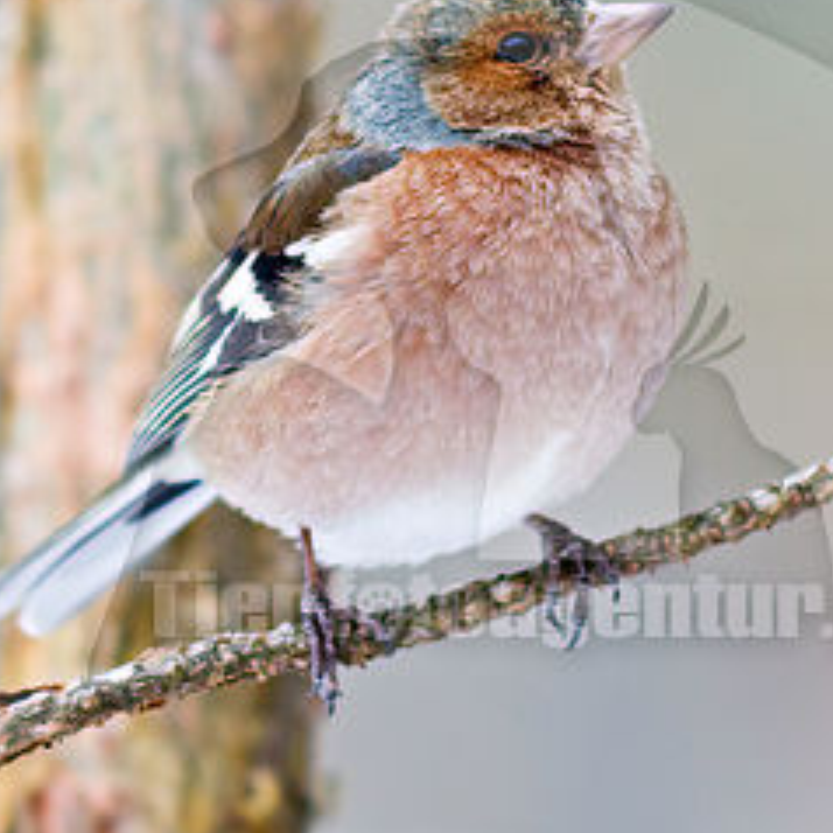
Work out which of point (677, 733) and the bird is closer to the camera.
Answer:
the bird
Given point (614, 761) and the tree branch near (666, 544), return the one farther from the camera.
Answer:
point (614, 761)
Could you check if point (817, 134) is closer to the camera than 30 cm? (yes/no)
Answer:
no
